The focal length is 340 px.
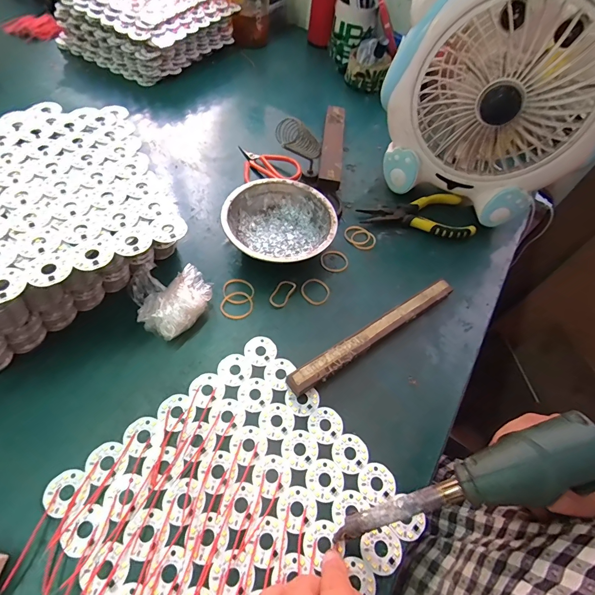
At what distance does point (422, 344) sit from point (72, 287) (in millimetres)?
346

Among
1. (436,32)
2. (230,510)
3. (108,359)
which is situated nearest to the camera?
(230,510)

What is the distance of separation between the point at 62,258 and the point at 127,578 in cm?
23.4

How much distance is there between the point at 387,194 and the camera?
48.6 centimetres

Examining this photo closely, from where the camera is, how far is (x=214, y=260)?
395mm

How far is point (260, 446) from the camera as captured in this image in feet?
0.954

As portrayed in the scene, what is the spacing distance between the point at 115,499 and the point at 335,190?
405mm

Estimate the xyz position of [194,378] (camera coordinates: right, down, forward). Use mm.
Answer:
(-95, 75, 318)

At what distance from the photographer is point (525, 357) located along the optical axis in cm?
85.1

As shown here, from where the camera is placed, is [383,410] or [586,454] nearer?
[586,454]

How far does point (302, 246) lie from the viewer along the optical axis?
0.416 m

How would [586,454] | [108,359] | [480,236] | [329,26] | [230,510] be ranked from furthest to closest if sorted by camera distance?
[329,26], [480,236], [108,359], [230,510], [586,454]

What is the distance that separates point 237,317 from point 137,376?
10.7cm

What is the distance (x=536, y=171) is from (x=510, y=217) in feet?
0.208

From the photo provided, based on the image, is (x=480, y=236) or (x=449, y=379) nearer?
(x=449, y=379)

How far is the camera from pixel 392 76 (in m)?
0.423

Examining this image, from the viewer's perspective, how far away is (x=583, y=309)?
2.437 feet

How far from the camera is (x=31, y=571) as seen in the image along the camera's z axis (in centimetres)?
23.3

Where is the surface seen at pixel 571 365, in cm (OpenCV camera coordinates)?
(64.0, 15.8, 80.5)

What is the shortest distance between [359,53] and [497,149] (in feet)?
1.201

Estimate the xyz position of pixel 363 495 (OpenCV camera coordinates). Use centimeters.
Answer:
(5.3, 16.0, 27.8)

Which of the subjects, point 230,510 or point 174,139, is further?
point 174,139

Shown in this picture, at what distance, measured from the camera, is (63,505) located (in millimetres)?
253
